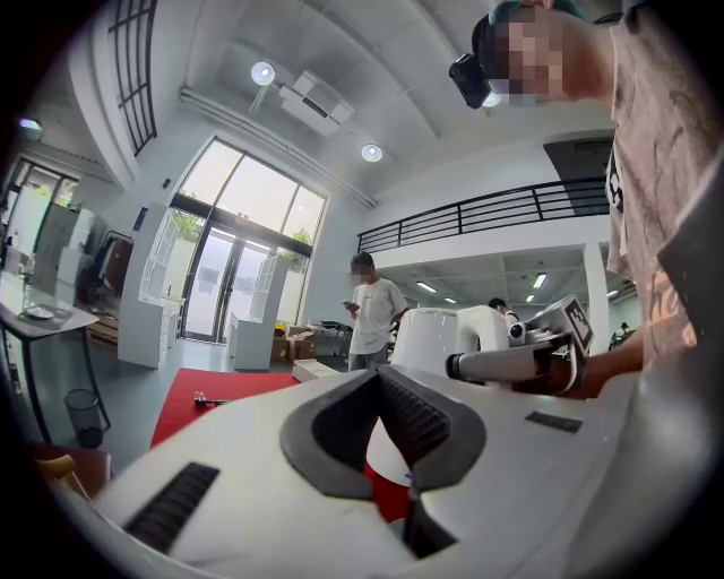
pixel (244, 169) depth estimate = 3.07 m
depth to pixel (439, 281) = 4.93 m
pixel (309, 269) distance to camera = 4.11 m
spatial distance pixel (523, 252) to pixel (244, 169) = 5.94 m
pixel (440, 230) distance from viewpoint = 3.33 m
